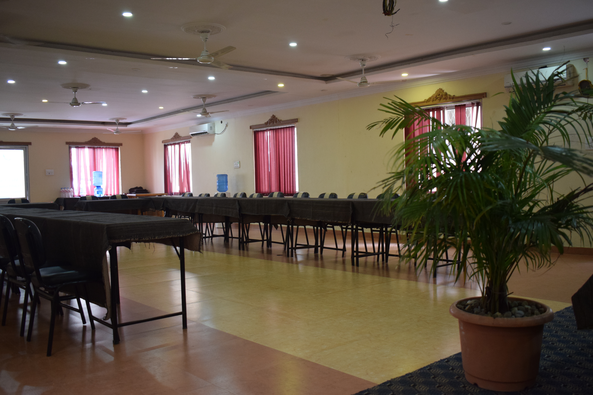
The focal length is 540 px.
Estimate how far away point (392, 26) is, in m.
4.050
